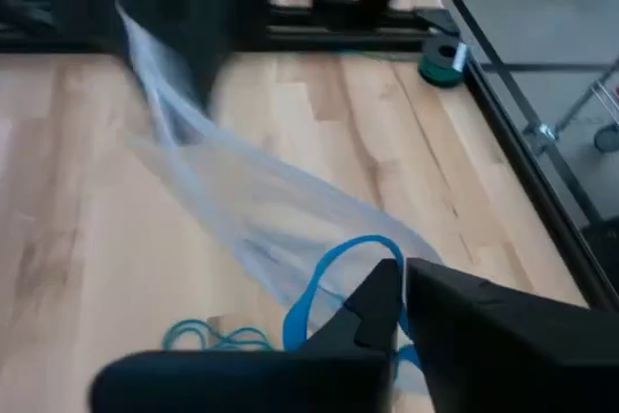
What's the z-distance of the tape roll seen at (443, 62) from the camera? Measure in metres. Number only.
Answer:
0.484
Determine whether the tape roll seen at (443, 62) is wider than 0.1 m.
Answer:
No
